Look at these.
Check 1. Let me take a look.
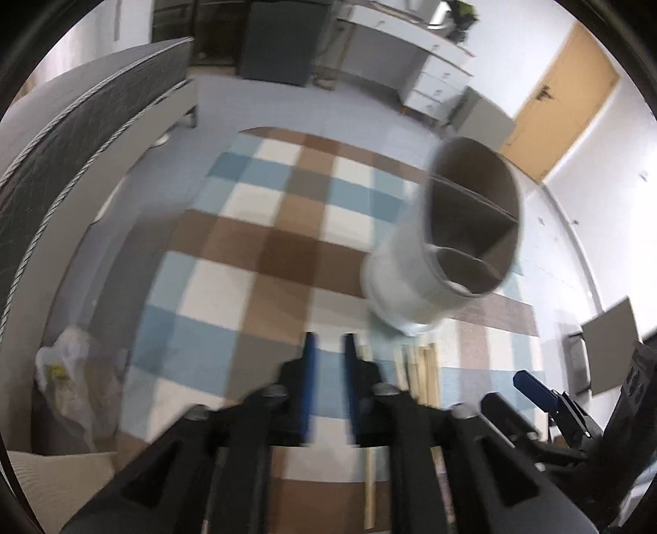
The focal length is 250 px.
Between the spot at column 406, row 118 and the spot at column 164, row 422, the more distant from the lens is the spot at column 406, row 118.
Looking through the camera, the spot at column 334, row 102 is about 1.3 meters away.
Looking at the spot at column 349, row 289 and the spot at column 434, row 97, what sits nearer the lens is the spot at column 349, row 289.
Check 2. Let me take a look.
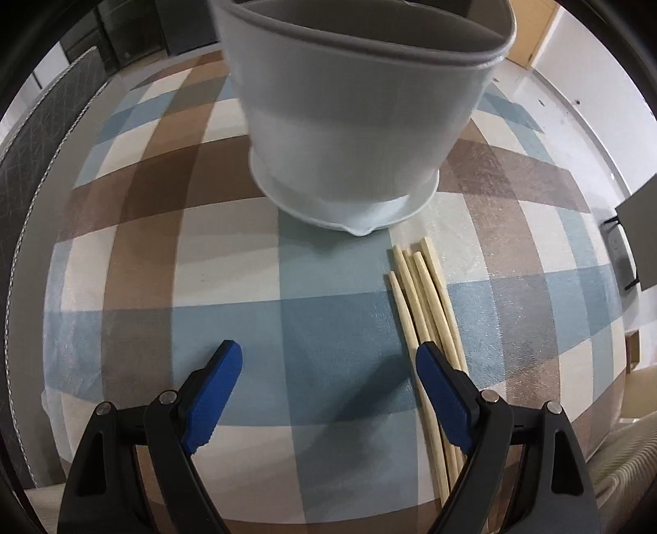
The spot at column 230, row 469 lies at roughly 0.1 meters from the camera.
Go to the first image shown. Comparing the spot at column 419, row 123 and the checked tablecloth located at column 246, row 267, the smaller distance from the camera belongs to the checked tablecloth located at column 246, row 267.
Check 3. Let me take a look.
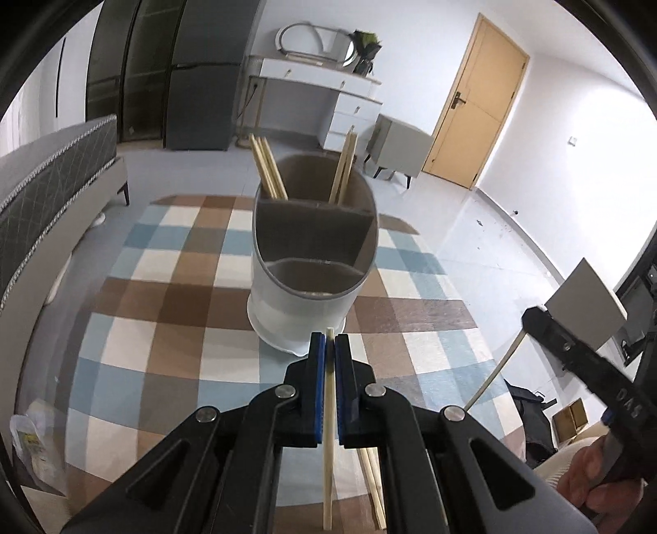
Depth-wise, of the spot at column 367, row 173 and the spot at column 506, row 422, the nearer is the spot at column 506, row 422.
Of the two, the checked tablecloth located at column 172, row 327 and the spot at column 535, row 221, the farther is the spot at column 535, row 221.
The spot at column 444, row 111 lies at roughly 1.9 meters from the camera.
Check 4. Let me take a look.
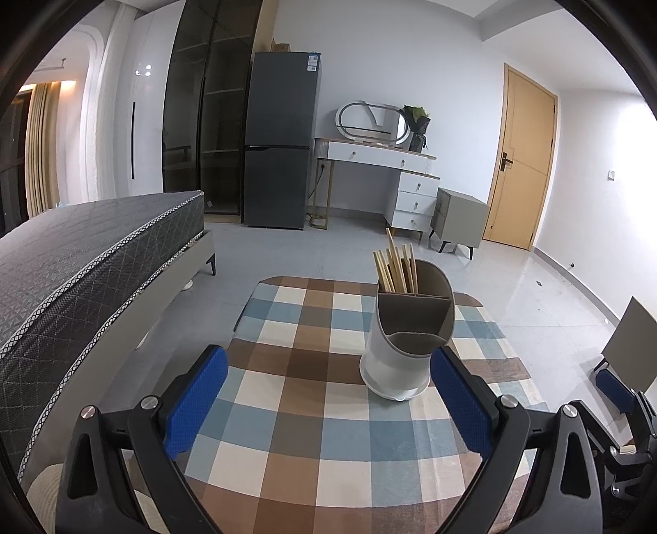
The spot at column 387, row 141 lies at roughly 2.0 meters from the camera.
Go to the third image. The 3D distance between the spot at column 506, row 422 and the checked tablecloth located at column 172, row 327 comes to 0.4 meters.
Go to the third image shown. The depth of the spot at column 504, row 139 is 2.1 meters.
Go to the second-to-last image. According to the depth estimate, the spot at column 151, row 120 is 1.2 meters from the camera.
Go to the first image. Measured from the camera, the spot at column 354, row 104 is 1.4 meters away.
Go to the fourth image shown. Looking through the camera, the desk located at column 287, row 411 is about 0.3 meters away.
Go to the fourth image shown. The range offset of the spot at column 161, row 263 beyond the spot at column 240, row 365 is 0.4 meters.
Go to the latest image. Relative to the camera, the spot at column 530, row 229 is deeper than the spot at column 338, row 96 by 0.5 meters.
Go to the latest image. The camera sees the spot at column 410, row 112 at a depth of 1.7 meters.
